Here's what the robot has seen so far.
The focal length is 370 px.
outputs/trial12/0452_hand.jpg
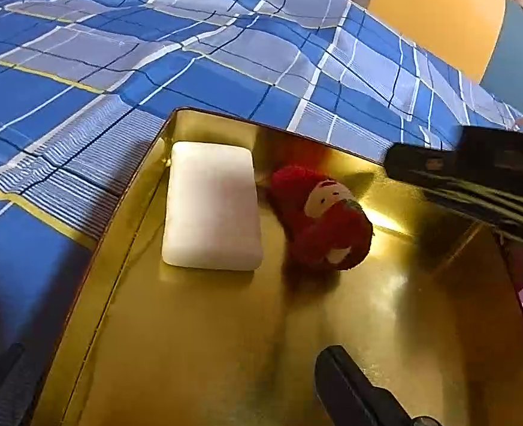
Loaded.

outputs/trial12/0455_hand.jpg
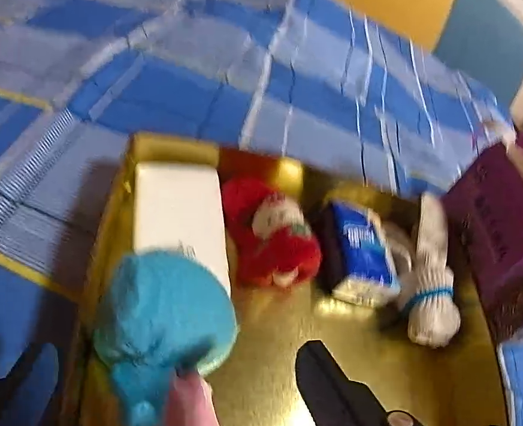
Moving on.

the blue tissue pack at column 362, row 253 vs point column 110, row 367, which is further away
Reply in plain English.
That would be the blue tissue pack at column 362, row 253.
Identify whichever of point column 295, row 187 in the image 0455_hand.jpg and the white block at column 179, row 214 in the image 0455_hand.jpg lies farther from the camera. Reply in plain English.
Point column 295, row 187 in the image 0455_hand.jpg lies farther out.
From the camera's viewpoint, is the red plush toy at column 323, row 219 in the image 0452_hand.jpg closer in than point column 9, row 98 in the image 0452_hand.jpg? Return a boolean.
true
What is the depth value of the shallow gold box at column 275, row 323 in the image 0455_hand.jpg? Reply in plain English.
About 231 mm from the camera.
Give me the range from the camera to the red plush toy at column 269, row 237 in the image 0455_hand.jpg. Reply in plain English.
The red plush toy at column 269, row 237 in the image 0455_hand.jpg sits about 224 mm away.
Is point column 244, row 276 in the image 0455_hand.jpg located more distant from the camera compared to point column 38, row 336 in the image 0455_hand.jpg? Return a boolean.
true
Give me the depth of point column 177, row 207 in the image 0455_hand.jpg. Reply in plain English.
It's 232 mm away.
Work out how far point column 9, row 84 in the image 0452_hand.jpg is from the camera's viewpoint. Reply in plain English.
Approximately 293 mm.
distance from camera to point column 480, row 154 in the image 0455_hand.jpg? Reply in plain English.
288 mm.
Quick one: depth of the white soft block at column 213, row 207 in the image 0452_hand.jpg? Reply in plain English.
224 mm, roughly.
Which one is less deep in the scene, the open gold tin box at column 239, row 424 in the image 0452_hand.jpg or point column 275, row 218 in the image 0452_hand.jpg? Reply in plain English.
the open gold tin box at column 239, row 424 in the image 0452_hand.jpg
